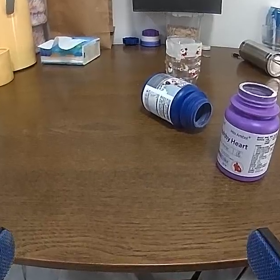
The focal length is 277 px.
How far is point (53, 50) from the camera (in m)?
0.63
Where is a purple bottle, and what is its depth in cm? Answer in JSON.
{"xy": [250, 133], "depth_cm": 25.5}
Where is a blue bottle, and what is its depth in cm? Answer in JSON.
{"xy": [176, 103], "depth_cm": 35.6}
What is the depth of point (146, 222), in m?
0.25
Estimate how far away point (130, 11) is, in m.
0.80
